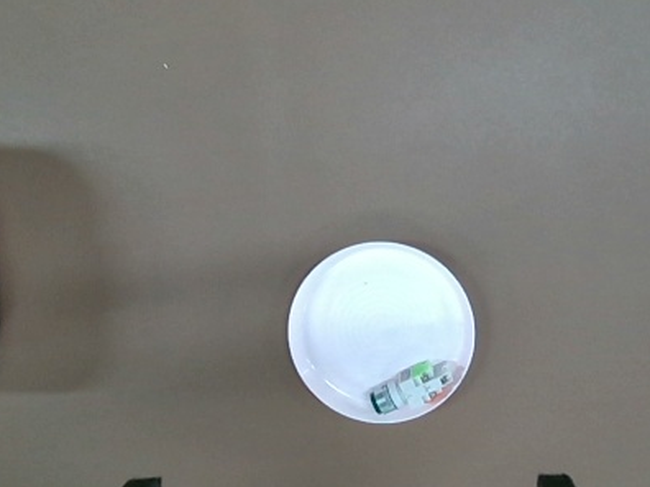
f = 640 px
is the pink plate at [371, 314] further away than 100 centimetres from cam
No
